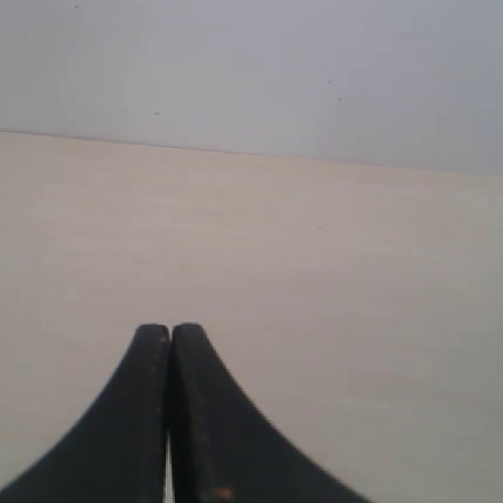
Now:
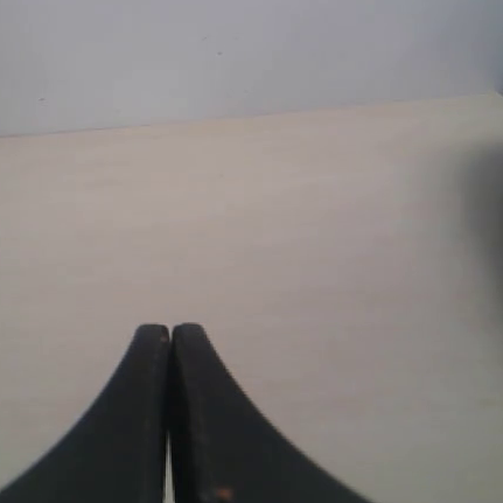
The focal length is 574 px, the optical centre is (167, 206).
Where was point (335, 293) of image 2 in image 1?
[418, 386]
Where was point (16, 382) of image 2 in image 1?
hidden
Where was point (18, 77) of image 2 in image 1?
[142, 90]
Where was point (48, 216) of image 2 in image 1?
[150, 237]
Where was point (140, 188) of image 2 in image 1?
[239, 225]
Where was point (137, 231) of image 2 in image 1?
[231, 272]
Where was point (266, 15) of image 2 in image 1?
[398, 72]
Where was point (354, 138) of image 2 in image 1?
[463, 212]
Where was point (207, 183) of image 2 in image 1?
[305, 233]
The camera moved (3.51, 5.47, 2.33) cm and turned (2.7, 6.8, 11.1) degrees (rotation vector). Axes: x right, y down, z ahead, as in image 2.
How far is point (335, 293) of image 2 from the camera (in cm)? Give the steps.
Match in image 1: (418, 386)
Lens distortion: small
Corrected for the turn = (418, 386) rotated by (-2.7, -6.8, -11.1) degrees = (375, 363)
Shift in y = 363 - 293 = 70 px
Pixels from centre = 363 - 206 = 157 px
Depth = (focal length * move down - pixels from centre * move ahead) / shift = (574 * 5.47 - 157 * 2.33) / 70 = (3139.78 - 365.81) / 70 = 2773.97 / 70 = 39.6 cm
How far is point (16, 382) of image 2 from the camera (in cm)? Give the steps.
Match in image 1: hidden, so can't triangulate
Depth ~ 35.7 cm
